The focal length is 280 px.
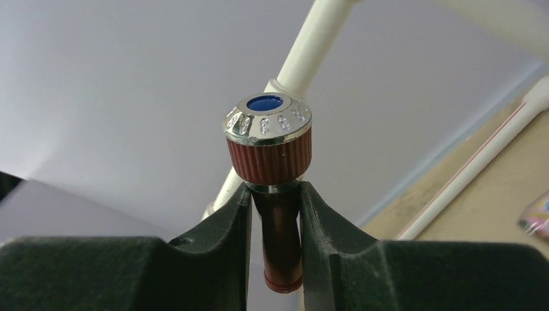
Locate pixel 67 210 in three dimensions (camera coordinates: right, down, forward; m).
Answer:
(-0.618, 0.147, 0.807)

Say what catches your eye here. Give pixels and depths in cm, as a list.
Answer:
- reddish-brown faucet (268, 152): 11.0 cm

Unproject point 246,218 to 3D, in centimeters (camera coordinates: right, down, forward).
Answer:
(-1.3, 2.2, 10.7)

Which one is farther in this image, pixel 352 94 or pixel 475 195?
pixel 352 94

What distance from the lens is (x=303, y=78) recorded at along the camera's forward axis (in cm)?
19.4

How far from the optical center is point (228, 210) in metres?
0.102

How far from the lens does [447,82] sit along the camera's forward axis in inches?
19.77

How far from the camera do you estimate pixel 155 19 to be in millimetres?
478

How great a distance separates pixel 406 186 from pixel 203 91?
494 millimetres

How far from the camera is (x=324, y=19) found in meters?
0.181

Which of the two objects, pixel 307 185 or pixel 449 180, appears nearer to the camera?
pixel 307 185

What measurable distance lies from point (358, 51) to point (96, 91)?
0.540 m

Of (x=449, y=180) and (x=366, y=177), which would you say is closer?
(x=449, y=180)

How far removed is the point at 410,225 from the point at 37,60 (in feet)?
2.664

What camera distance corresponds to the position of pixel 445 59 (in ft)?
1.565

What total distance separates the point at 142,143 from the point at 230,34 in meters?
0.362

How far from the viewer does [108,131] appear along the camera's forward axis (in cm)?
66.6

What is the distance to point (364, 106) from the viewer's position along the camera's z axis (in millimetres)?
553
